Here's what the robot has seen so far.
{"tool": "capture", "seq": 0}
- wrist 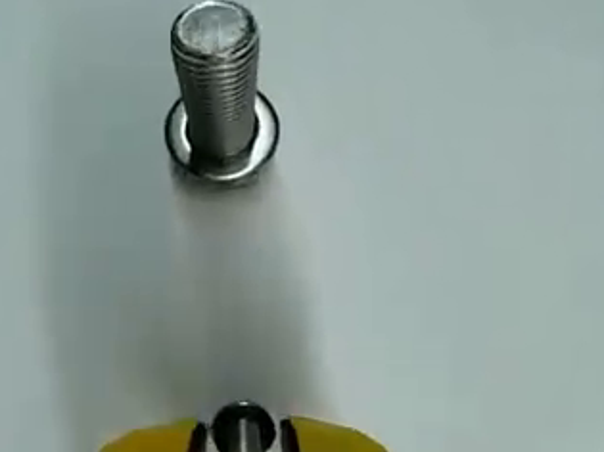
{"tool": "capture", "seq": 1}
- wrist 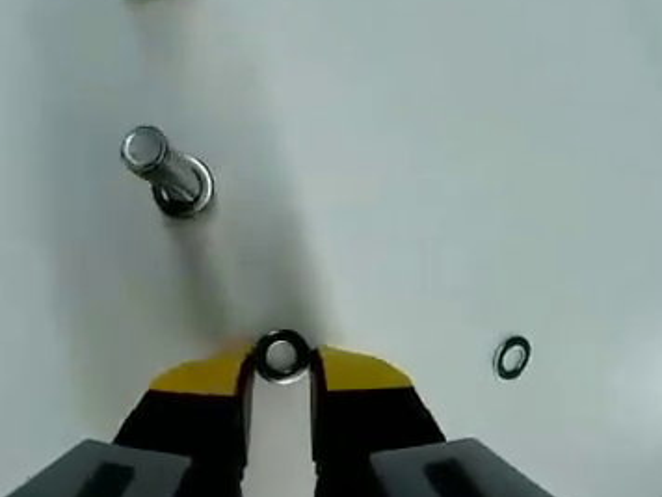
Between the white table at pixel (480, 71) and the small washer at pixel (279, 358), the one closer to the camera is the small washer.
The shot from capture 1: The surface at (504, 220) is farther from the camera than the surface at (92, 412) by 3.5 centimeters.
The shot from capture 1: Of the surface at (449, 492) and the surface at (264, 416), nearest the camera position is the surface at (449, 492).
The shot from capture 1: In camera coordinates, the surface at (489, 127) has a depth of 15.0 centimeters.
